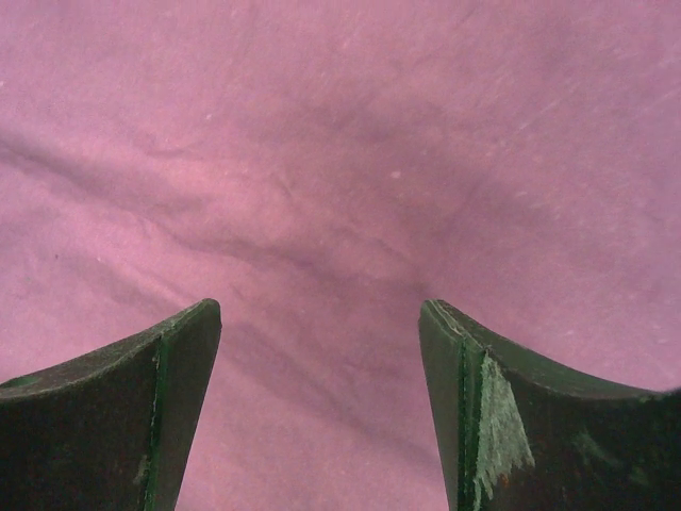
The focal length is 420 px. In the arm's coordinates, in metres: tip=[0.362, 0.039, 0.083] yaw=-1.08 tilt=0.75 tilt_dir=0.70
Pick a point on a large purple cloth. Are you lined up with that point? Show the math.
Large purple cloth: at (317, 165)
Spot straight below the gripper: (345, 274)
Gap right in the picture ~ -0.013 m
Gap up in the picture ~ 0.054 m
Picture right, in the arm's axes = (cos(yaw), sin(yaw)) = (cos(-1.08), sin(-1.08)) = (0.471, -0.882)
Picture up, in the arm's axes = (-sin(yaw), cos(yaw)) = (0.882, 0.471)
Move = gap right * picture right + gap up * picture up = -0.013 * (0.471, -0.882) + 0.054 * (0.882, 0.471) = (0.042, 0.037) m
New position = tip + move = (0.362, 0.039) + (0.042, 0.037) = (0.404, 0.076) m
Length of the move = sqrt(0.042**2 + 0.037**2) = 0.056 m
Lined up (within 0.02 m)? 0.056 >= 0.02, so no
